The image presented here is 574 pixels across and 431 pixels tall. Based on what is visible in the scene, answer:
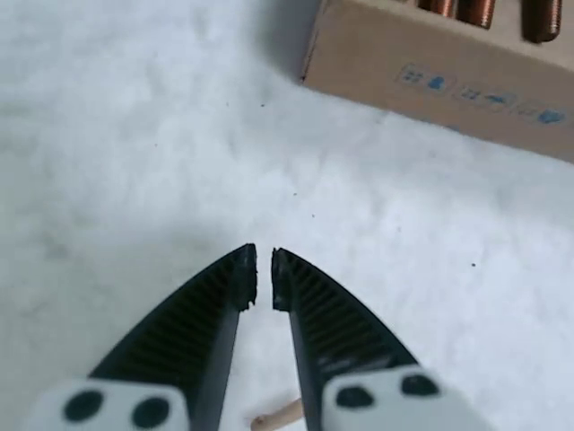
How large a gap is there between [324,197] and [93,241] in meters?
0.089

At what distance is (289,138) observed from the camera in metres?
0.167

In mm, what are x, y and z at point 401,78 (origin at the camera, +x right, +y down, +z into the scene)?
(42, -46, 145)

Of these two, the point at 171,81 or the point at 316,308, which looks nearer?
the point at 316,308

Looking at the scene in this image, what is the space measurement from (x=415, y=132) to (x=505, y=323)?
8.1cm

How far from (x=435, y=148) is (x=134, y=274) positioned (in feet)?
0.419

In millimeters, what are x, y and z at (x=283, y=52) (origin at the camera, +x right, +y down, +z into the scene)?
(0, -67, 175)

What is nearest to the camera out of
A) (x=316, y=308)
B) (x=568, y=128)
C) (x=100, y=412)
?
(x=100, y=412)

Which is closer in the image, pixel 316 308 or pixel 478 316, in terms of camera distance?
pixel 316 308

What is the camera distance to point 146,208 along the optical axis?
157 millimetres

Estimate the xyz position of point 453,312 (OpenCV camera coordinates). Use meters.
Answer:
(0.063, 0.038, 0.151)

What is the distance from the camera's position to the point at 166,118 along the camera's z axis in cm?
16.6

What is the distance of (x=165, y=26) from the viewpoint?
17.6 cm

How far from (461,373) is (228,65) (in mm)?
150

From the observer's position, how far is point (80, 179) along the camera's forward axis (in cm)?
15.8

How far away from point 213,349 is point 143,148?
0.098 metres

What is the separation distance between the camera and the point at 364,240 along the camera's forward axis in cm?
15.8

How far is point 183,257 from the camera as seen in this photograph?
0.153 m

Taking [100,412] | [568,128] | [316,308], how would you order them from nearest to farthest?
[100,412], [316,308], [568,128]

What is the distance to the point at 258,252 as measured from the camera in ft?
0.509

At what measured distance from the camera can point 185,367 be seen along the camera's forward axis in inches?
3.43

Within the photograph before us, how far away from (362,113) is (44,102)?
13.0 centimetres
